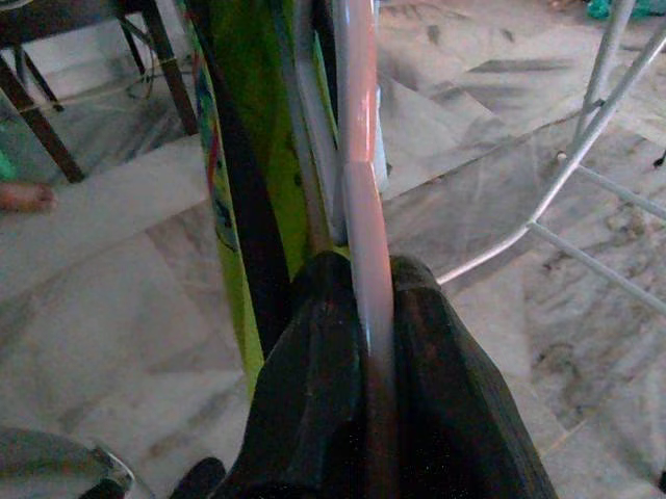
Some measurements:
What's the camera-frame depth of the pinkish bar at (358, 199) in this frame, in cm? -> 7.6 cm
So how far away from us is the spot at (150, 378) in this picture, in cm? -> 81.9 cm
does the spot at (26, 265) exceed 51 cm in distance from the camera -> yes
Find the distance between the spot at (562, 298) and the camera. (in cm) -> 88.1 cm
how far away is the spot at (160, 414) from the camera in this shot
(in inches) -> 30.5 in
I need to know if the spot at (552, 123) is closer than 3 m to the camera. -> yes
